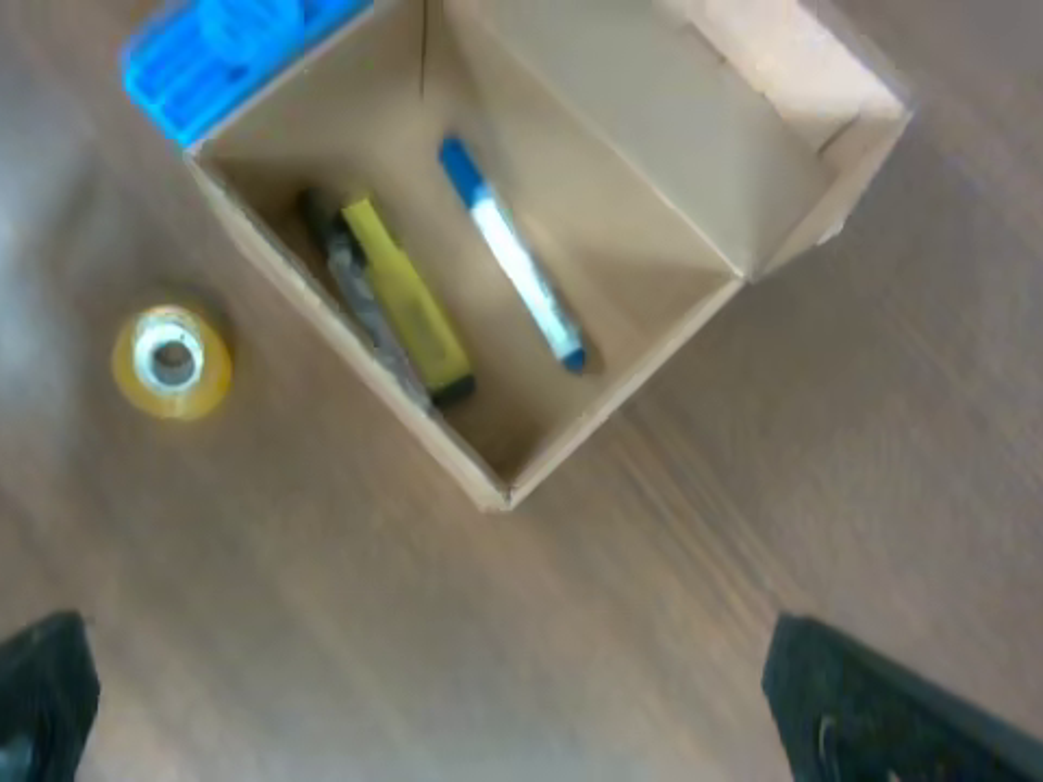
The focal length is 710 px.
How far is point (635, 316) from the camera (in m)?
0.378
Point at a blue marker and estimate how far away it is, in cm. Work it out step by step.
Pixel: (511, 257)
Edges: (444, 140), (582, 367)
Span in pixels = √((582 − 444)² + (367 − 140)²) = 266 px
True span ≈ 14.5 cm
Distance = focal length × true span / span in pixels = 710 × 14.5 / 266 = 38.7 cm
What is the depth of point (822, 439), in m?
0.378
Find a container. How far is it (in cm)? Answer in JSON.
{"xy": [618, 131], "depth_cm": 29.5}
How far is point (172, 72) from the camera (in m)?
0.378
